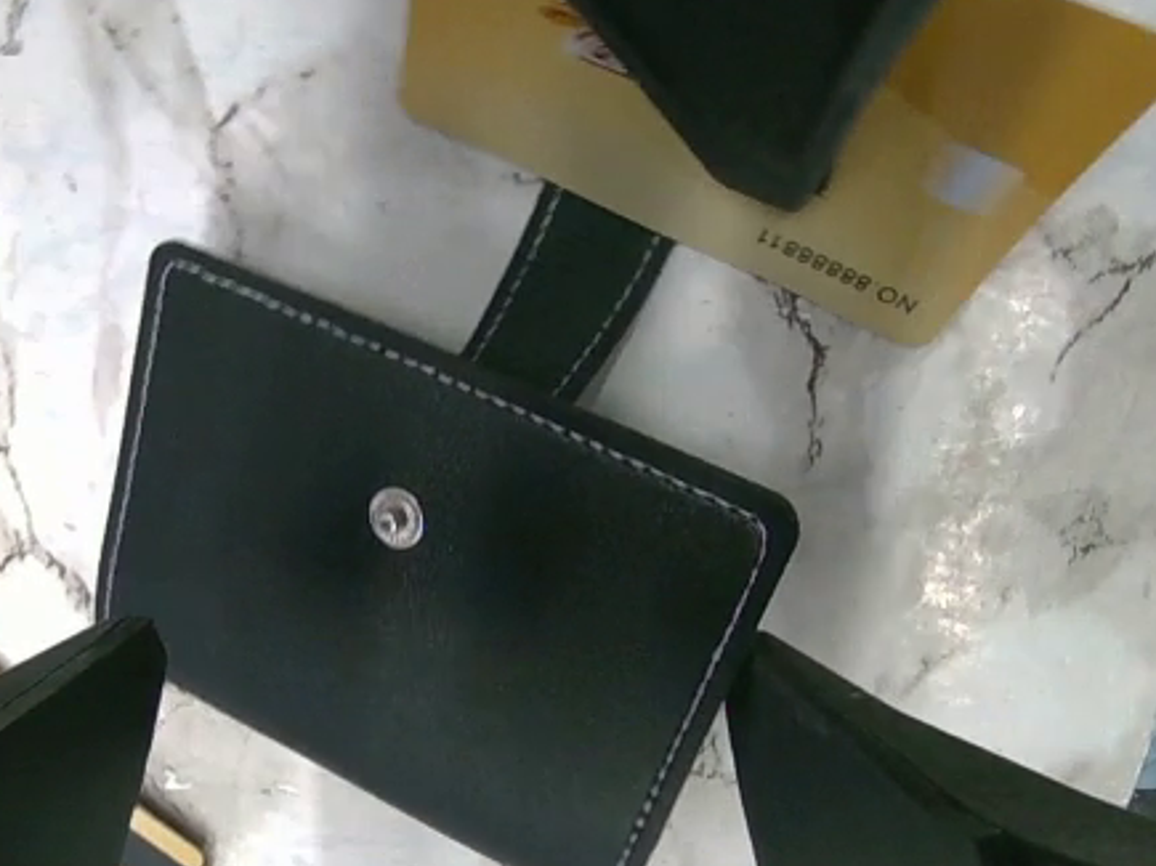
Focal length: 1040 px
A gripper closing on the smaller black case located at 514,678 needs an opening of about 0.102 m.
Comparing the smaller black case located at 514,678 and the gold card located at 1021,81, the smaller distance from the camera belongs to the gold card.
